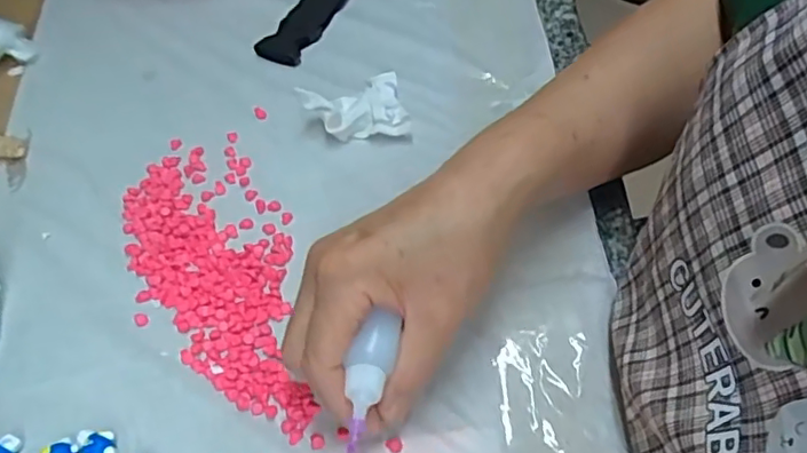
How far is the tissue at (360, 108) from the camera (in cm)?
39.6
